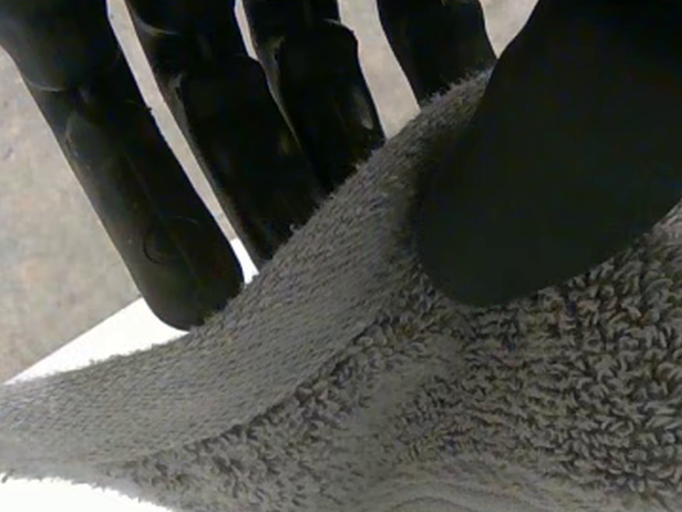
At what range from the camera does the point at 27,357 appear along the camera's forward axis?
633 mm

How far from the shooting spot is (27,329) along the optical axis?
0.631m

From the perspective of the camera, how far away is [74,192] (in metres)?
0.630

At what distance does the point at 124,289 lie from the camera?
0.654m

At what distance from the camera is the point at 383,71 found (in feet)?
2.335

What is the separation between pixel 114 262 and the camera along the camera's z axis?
64.9 centimetres

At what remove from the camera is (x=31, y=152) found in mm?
615

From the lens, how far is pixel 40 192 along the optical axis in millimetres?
621

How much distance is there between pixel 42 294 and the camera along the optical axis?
2.072 ft
